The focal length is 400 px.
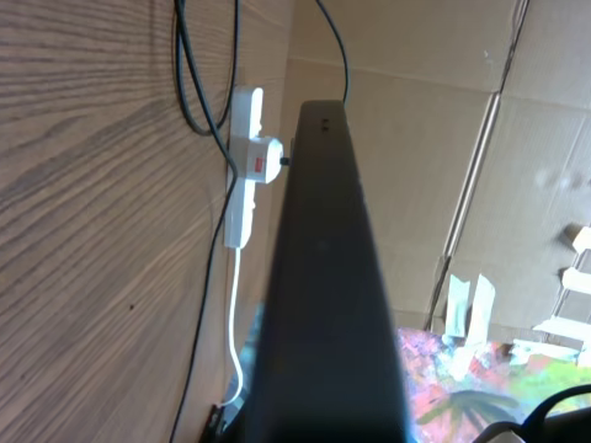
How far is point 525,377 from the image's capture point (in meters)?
1.060

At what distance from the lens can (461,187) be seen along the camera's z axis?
883 millimetres

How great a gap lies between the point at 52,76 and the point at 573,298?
1.148 m

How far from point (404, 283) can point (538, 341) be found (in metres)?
0.409

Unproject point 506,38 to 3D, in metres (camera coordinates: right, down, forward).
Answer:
(0.418, -0.363, 0.759)

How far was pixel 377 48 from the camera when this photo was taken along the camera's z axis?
799 millimetres

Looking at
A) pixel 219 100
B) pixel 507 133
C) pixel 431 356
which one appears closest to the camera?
pixel 219 100

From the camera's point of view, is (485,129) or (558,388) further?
(558,388)

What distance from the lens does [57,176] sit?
0.193 meters

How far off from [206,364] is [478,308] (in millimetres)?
742

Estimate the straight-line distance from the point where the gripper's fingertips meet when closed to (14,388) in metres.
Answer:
0.168

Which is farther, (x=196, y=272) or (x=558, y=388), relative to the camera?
(x=558, y=388)

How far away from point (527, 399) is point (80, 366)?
1.233 metres

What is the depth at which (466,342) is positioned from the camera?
3.400 feet

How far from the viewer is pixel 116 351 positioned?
11.06 inches

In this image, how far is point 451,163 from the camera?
865mm

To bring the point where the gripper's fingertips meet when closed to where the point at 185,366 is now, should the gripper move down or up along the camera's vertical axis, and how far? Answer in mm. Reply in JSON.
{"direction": "down", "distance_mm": 126}

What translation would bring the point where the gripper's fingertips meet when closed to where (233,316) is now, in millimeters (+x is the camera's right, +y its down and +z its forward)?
(-102, 115, 538)

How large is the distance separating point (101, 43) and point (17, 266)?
0.116m

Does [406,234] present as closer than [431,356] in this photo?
Yes

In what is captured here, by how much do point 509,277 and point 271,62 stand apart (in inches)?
29.79

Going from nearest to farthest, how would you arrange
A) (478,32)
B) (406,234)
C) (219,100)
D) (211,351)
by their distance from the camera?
(219,100), (211,351), (478,32), (406,234)

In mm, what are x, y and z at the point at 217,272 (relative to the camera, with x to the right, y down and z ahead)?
(-99, 65, 521)

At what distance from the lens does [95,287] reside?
9.55 inches

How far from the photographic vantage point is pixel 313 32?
31.71 inches

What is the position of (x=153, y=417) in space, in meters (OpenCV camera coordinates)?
(-0.130, 0.181, 0.375)

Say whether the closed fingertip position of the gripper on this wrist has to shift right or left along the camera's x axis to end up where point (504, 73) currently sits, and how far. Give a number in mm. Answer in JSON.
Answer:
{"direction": "right", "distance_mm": 419}
